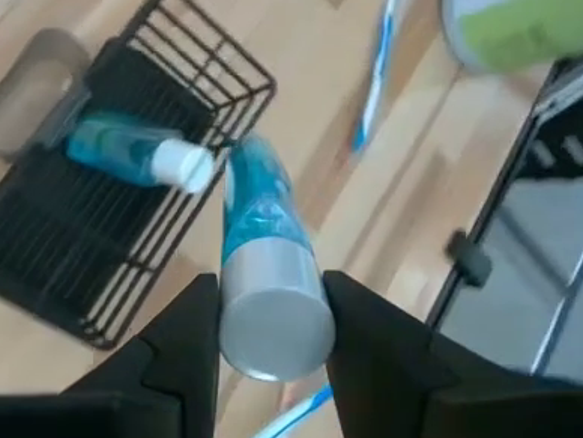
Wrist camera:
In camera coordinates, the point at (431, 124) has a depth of 18 inches.
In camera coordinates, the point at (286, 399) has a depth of 14 inches.
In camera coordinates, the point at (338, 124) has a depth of 15 inches.
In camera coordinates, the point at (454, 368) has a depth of 3 inches.
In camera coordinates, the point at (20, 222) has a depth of 10 inches.
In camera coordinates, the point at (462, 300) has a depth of 19 inches.
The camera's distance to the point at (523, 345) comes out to 79 inches.
